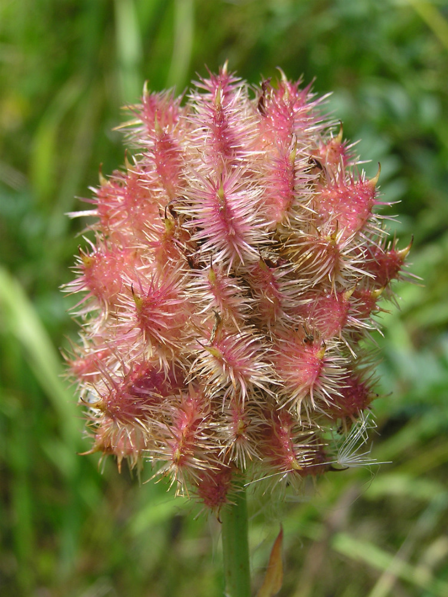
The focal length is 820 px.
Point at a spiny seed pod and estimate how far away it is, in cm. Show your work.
Location: (233, 292)
Edges: (215, 507), (248, 86)
Span in pixels = √((248 − 215)² + (507 − 86)²) = 422 px
Real span ≈ 5.2 cm
Distance = focal length × real span / span in pixels = 820 × 5.2 / 422 = 10.1 cm
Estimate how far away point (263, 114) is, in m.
0.107
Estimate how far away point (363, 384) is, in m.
0.104
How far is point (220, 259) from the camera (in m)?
0.096
